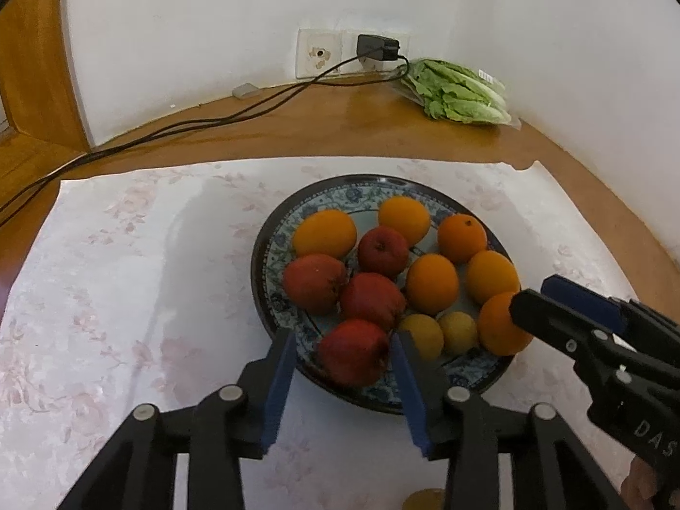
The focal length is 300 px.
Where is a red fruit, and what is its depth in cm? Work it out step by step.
Location: (355, 352)
Endpoints: (330, 377), (382, 330)
Size in pixels = √((382 - 330)² + (377 - 330)²) = 70 px
True size ≈ 3.1 cm
Distance from the camera = focal length × true size / size in pixels = 300 × 3.1 / 70 = 13.3 cm
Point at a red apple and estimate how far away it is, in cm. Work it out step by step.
Location: (382, 251)
Endpoints: (359, 244), (408, 258)
Size in pixels = √((408 - 359)² + (258 - 244)²) = 51 px
True size ≈ 2.9 cm
Distance from the camera = focal length × true size / size in pixels = 300 × 2.9 / 51 = 17.1 cm
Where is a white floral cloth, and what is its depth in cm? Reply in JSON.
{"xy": [129, 306], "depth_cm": 15.0}
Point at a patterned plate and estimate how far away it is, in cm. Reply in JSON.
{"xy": [357, 195], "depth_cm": 22.4}
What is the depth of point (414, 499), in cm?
9.8
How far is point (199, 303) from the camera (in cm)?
16.1
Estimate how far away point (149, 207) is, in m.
0.208
